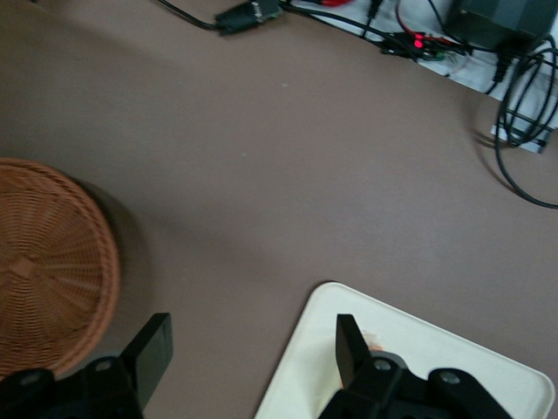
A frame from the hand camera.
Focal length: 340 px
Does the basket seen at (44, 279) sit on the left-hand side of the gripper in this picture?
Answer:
Yes
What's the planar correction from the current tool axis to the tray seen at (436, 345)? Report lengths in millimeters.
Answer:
right 237 / down 188
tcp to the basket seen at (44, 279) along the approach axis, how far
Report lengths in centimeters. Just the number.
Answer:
29.2
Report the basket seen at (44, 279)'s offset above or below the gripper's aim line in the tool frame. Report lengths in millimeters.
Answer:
down 88
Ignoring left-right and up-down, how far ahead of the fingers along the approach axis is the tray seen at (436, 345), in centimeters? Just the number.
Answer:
29.3
